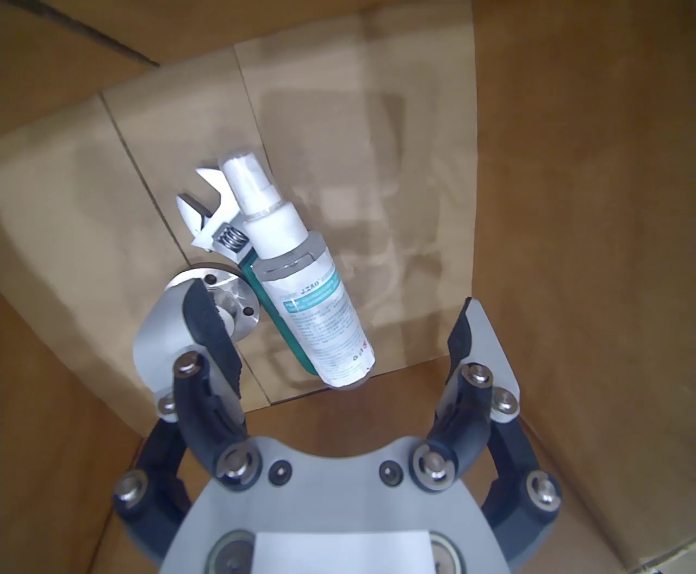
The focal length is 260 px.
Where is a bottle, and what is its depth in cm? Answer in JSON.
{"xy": [296, 268], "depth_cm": 11.9}
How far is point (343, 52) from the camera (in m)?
0.120
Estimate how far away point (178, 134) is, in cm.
11.8
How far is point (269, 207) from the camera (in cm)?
11.8
